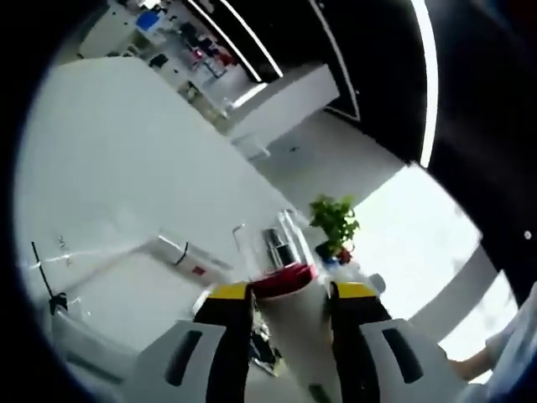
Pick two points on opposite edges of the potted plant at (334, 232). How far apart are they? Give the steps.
Real span ≈ 36.2 cm
Endpoints: (333, 198), (336, 257)
Apparent span = sqrt((336 - 333)^2 + (257 - 198)^2) = 59 px
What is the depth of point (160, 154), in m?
0.288
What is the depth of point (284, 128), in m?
2.656
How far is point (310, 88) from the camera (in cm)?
226.3
